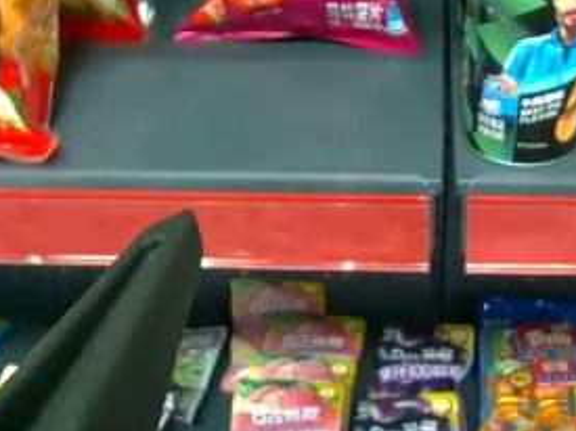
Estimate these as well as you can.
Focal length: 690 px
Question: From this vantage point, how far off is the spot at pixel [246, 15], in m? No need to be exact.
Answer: 0.49

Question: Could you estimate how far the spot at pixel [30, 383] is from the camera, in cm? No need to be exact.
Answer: 9

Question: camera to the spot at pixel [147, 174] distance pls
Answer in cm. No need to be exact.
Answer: 38

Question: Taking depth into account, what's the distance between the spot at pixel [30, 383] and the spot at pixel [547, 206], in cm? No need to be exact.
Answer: 29

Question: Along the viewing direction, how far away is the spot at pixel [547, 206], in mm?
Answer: 327

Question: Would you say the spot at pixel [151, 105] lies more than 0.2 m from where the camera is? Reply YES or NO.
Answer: YES.

